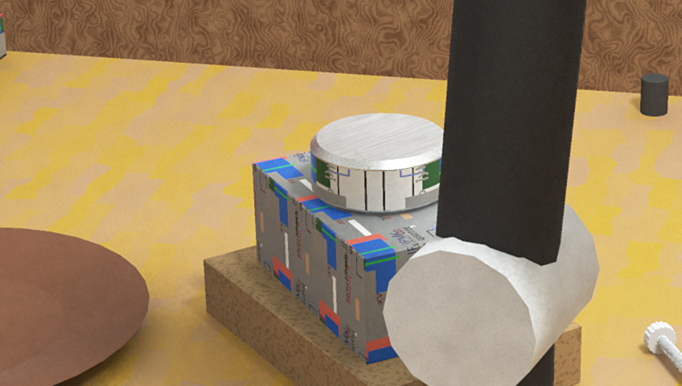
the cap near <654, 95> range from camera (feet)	5.2
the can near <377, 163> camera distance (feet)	3.7
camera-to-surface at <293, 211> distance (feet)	3.9
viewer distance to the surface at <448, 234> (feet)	3.1
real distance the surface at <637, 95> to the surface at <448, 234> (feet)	2.3
